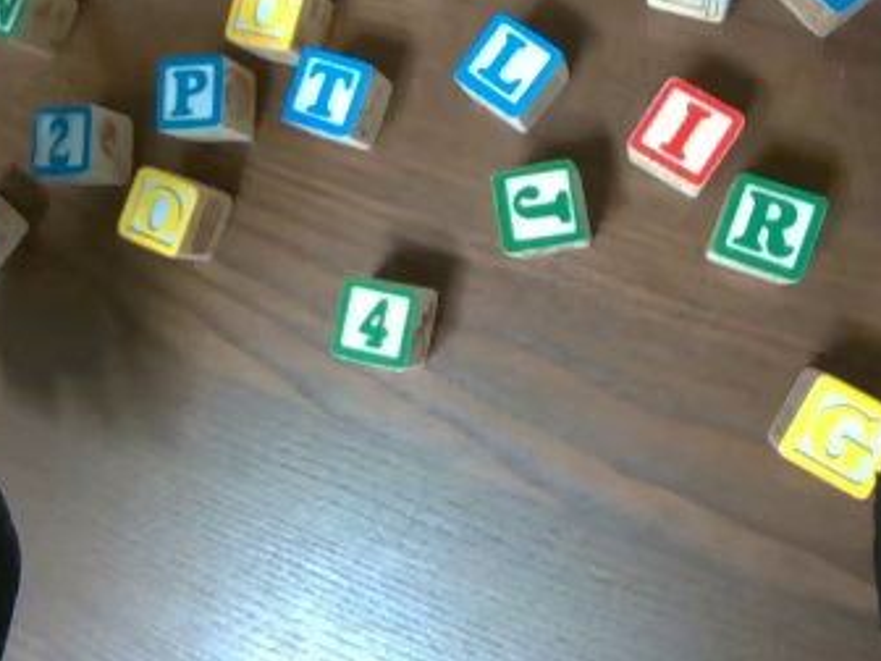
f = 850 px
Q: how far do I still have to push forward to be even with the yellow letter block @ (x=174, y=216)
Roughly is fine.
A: about 237mm
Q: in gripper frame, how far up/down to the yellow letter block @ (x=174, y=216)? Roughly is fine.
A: 72mm down
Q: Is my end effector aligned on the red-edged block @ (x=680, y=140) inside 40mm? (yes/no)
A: no
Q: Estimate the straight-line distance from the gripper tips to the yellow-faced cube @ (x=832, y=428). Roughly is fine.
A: about 223mm
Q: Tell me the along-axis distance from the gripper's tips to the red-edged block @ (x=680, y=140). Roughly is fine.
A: about 206mm
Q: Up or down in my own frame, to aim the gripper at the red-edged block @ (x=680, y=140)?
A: down
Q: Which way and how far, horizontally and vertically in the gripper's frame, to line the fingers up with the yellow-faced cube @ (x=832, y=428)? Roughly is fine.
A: 132mm to the right, 105mm down
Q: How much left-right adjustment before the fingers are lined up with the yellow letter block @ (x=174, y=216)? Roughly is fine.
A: 100mm to the left
